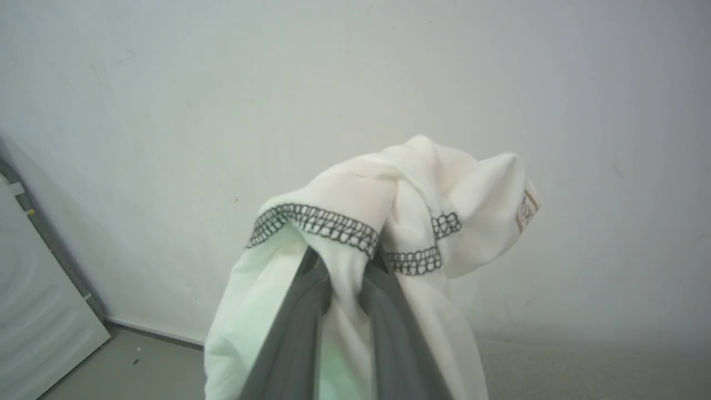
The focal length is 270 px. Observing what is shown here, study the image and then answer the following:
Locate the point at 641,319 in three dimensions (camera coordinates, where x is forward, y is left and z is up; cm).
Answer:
(39.7, -44.2, -19.2)

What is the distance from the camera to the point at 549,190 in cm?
37.9

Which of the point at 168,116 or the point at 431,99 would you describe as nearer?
the point at 431,99

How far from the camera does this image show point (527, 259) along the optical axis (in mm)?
431

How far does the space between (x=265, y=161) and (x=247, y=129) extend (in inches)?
2.78

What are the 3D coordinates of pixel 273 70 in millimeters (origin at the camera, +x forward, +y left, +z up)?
(465, 138, 210)

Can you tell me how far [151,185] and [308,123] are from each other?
0.553 meters

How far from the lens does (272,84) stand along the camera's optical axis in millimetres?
477

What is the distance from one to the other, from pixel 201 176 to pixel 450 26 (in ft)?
1.960

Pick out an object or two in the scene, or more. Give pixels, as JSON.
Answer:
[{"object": "pale grey panel", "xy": [33, 310]}]

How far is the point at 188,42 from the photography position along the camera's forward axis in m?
0.504

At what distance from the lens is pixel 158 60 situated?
1.800 feet

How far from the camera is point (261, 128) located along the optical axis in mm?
525

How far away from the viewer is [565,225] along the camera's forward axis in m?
0.389

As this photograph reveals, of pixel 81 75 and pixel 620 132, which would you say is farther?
pixel 81 75

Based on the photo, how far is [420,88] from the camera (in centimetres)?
39.0

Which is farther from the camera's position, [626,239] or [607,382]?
[626,239]

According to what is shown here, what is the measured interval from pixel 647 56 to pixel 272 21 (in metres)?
0.491
